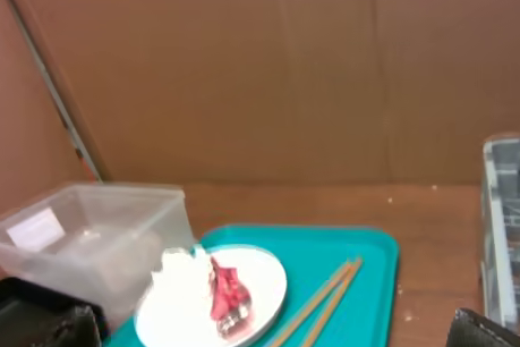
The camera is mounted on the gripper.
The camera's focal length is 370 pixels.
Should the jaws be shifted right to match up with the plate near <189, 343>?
No

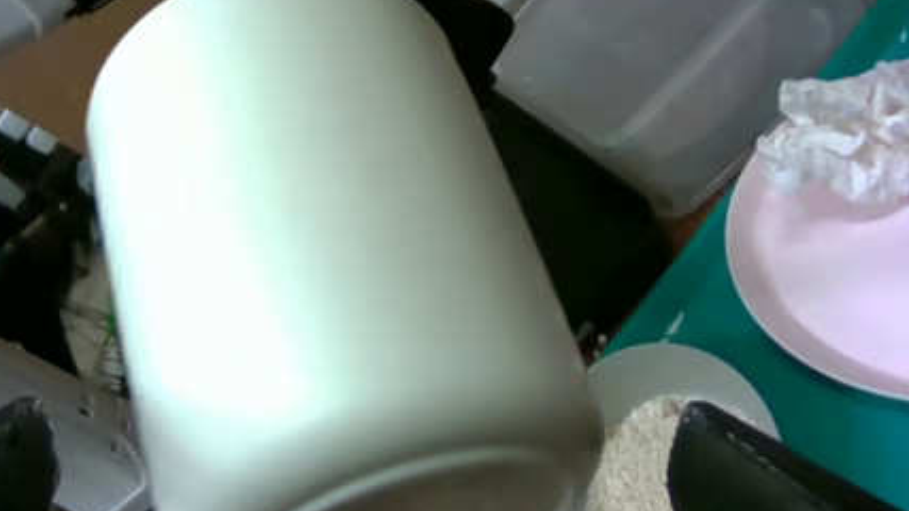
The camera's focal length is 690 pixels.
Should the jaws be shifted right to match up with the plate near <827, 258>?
Yes

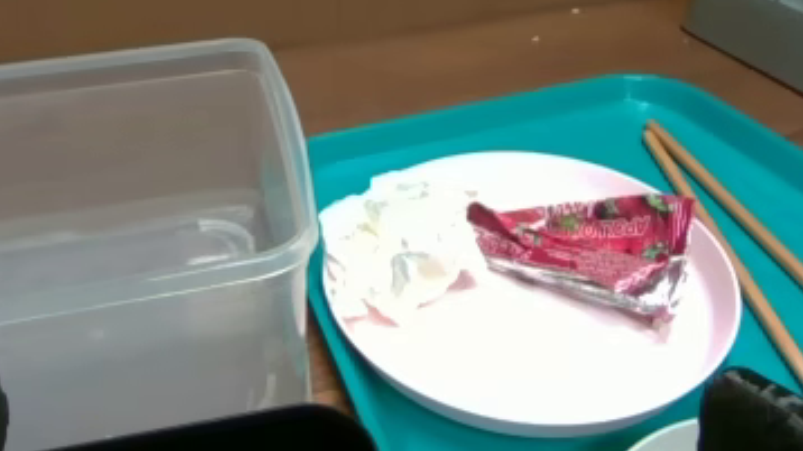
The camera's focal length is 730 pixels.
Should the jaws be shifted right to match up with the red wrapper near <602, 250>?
Yes

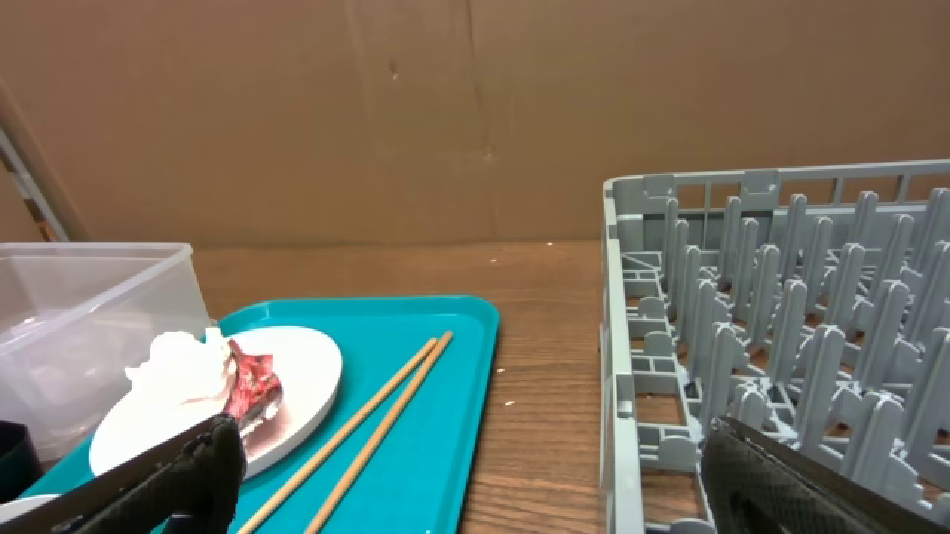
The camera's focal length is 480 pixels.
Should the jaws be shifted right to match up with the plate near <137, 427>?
No

